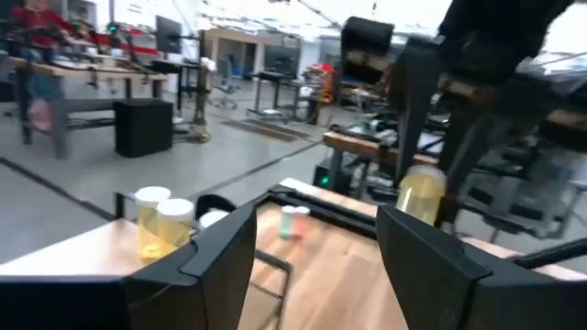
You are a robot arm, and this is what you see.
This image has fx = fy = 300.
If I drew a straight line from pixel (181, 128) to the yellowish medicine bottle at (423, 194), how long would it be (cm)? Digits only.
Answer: 410
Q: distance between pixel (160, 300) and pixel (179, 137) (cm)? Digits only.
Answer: 424
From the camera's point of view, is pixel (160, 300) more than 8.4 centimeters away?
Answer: no
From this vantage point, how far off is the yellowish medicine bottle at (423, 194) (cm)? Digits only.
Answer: 18
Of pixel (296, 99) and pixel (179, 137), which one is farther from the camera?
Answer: pixel (296, 99)
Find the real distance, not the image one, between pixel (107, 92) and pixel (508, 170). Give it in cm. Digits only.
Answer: 414
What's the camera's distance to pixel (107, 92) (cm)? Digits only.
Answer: 364
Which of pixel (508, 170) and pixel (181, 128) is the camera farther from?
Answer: pixel (181, 128)
